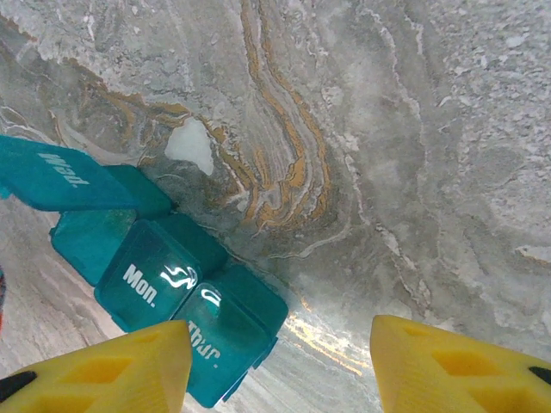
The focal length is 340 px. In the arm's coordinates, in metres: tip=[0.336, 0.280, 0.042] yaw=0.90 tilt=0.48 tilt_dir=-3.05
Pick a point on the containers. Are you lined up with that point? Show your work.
Containers: at (164, 284)
Going straight down, the gripper lands at: (304, 301)
Offset right in the image ≈ -0.039 m
Offset up in the image ≈ 0.010 m
Image right, in the arm's axes = (cos(yaw), sin(yaw)) = (cos(0.90), sin(0.90)) = (0.622, 0.783)
Image up, in the arm's axes = (-sin(yaw), cos(yaw)) = (-0.783, 0.622)
Move = offset right * image right + offset up * image up = -0.039 * (0.622, 0.783) + 0.010 * (-0.783, 0.622) = (-0.032, -0.024) m
Goal = tip + move = (0.336, 0.280) + (-0.032, -0.024) = (0.304, 0.256) m
Distance to move = sqrt((-0.032)^2 + (-0.024)^2) = 0.040 m
Lined up (within 0.02 m)? 0.040 >= 0.02, so no
